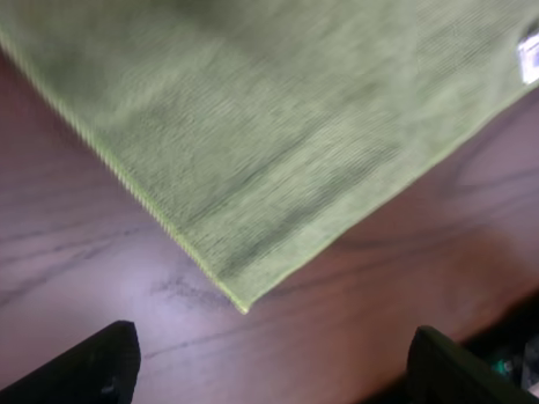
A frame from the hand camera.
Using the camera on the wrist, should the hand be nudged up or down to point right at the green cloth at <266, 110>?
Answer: up
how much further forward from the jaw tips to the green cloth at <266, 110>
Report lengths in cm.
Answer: 12.0 centimetres
